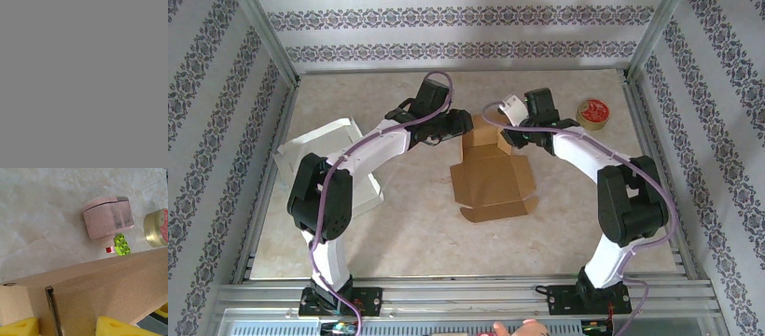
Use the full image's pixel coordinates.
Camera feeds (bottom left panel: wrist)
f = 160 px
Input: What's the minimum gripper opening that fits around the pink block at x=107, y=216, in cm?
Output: 8.8
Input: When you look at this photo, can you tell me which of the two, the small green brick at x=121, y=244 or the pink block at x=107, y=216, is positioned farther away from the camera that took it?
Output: small green brick
